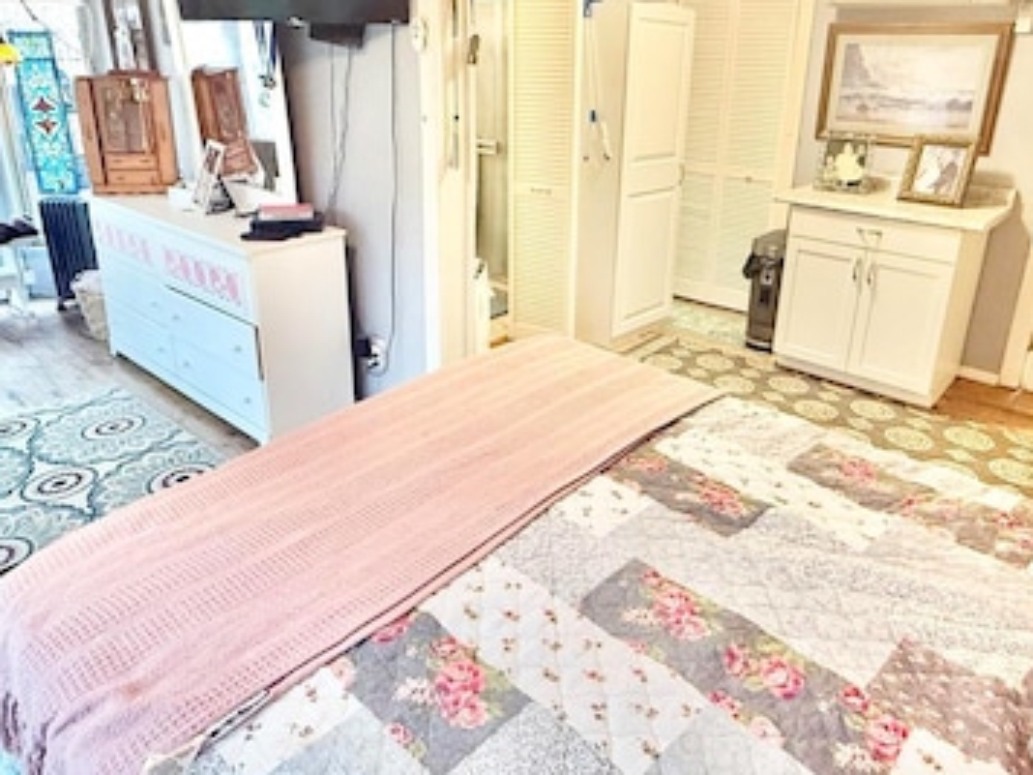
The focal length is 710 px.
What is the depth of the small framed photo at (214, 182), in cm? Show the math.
Edges: (208, 140), (217, 213)
Actual size ~ 32.1 cm
Size in the image = sqrt((217 - 208)**2 + (213 - 140)**2) = 74 px
Distance from the camera = focal length * actual size / size in the image = 710 * 32.1 / 74 = 308.0 cm
